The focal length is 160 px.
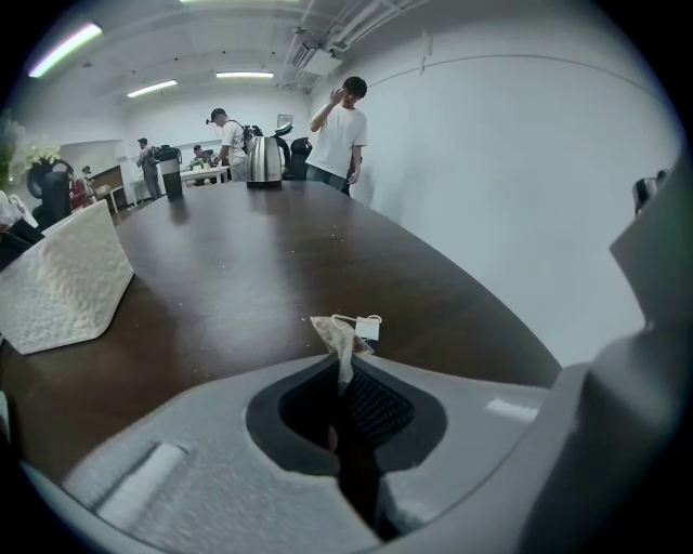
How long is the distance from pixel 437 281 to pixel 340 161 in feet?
4.73

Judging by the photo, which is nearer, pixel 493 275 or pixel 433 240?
pixel 493 275

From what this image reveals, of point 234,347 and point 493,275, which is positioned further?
point 493,275

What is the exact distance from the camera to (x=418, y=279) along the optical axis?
0.22 m

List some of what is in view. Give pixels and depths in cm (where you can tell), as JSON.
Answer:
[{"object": "person", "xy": [341, 130], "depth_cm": 109.0}, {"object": "kettle", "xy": [264, 161], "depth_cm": 53.8}, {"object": "small tan tea bag", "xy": [339, 333]}]

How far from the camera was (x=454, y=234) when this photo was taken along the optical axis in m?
1.23

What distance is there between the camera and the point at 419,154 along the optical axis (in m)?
1.33

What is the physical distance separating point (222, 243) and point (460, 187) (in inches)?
62.44

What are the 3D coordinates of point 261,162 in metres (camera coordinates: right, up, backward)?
(-0.325, 0.443, -0.532)

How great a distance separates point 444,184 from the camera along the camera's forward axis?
1.20 metres

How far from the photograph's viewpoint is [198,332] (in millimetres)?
110

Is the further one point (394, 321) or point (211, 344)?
point (394, 321)

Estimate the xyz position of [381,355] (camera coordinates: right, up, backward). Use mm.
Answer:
(31, -67, -125)

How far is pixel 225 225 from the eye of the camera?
0.27 m

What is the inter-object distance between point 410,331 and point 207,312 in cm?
19.7

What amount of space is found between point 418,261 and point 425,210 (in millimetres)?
1490

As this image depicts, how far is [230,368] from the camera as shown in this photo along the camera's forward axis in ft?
0.32

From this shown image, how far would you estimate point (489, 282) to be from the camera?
1016mm
